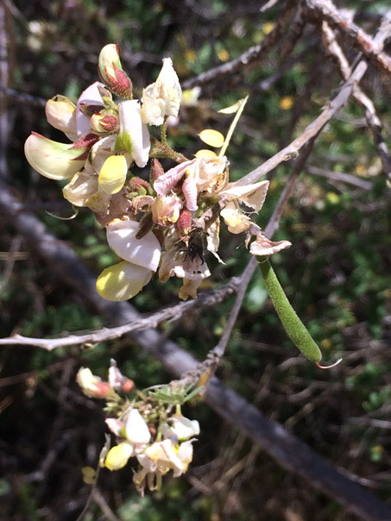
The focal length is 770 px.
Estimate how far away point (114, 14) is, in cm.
51.4
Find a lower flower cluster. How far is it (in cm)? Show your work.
Pixel: (142, 426)
Opposite edges: (84, 367), (180, 474)
Size in the image = √((180 - 84)² + (474 - 367)²) = 144 px
Physical size ≈ 3.9 cm
Depth = focal length · physical size / size in the image = 770 · 3.9 / 144 = 20.9 cm
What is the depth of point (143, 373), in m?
0.410
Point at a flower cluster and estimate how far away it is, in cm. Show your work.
Pixel: (139, 202)
Opposite edges: (61, 96), (209, 274)
Size in the image = √((209 - 61)² + (274 - 96)²) = 231 px
Physical size ≈ 5.4 cm
Depth = focal length · physical size / size in the image = 770 · 5.4 / 231 = 18.0 cm
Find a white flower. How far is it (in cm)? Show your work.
Pixel: (162, 96)
Opposite edges: (152, 124), (172, 61)
Size in the image = √((172 - 152)² + (124 - 61)²) = 66 px
Physical size ≈ 1.5 cm
Depth = focal length · physical size / size in the image = 770 · 1.5 / 66 = 17.5 cm
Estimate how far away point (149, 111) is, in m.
0.180
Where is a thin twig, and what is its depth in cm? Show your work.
Pixel: (340, 177)
Opposite edges: (306, 168), (372, 186)
Size in the image = √((372 - 306)² + (186 - 168)²) = 68 px
Physical size ≈ 3.6 cm
Depth = focal length · physical size / size in the image = 770 · 3.6 / 68 = 40.8 cm
